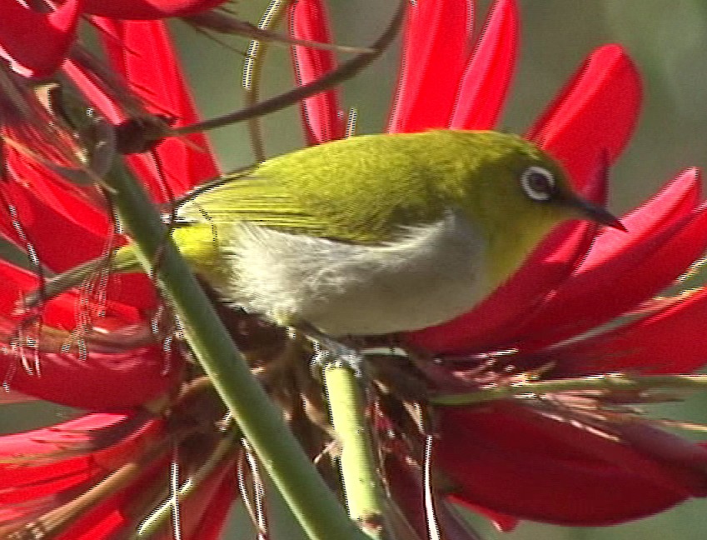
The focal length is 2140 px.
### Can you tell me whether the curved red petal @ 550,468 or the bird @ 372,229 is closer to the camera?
The curved red petal

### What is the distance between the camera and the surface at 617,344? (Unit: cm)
33.2 centimeters

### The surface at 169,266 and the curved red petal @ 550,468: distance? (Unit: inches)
4.1 inches

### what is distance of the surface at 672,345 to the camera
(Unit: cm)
33.1 centimeters

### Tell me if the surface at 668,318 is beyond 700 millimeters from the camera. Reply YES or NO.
NO

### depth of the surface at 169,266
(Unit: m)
0.241 meters

